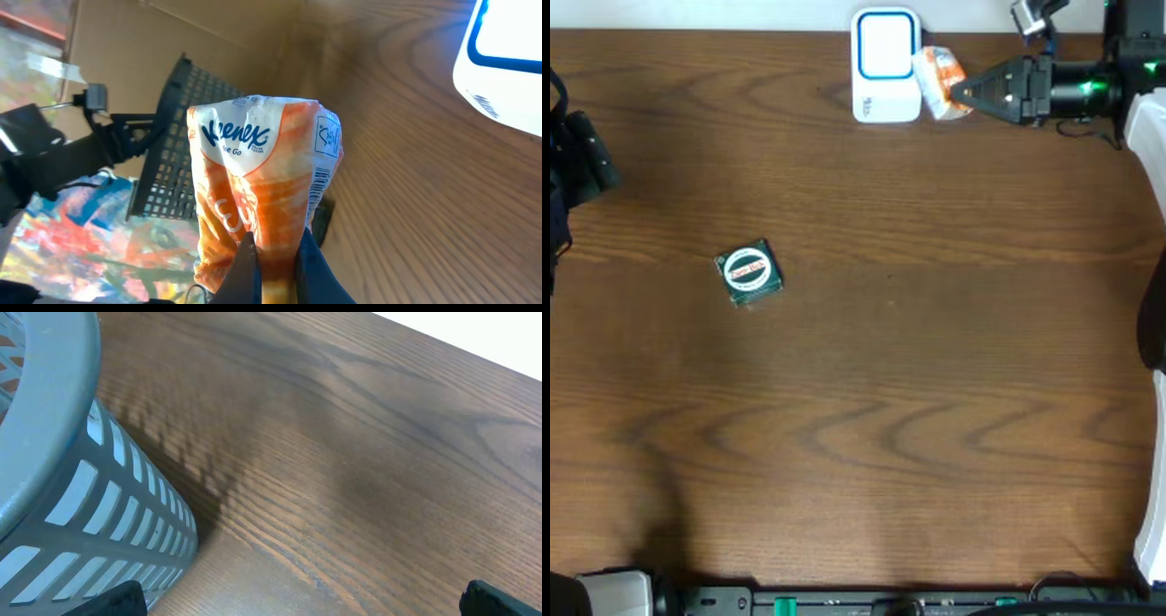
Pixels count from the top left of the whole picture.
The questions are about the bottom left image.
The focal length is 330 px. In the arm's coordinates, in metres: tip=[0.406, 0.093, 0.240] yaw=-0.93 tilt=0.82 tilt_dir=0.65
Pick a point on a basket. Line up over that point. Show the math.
Basket: at (34, 454)
Spot straight below the gripper: (299, 605)
Gap right in the picture ≈ -0.081 m
Gap up in the picture ≈ 0.042 m
Picture right, in the arm's axes = (cos(yaw), sin(yaw)) = (cos(-0.93), sin(-0.93)) = (0.598, -0.802)
Picture up, in the arm's axes = (-sin(yaw), cos(yaw)) = (0.802, 0.598)
Move = gap right × picture right + gap up × picture up = -0.081 × (0.598, -0.802) + 0.042 × (0.802, 0.598) = (-0.015, 0.090) m
New position = tip + move = (0.406, 0.093) + (-0.015, 0.090) = (0.391, 0.183) m
Length of the move = √((-0.015)² + 0.090²) = 0.091 m
Lined up before moving (within 0.02 m)? 0.091 ≥ 0.02, so no
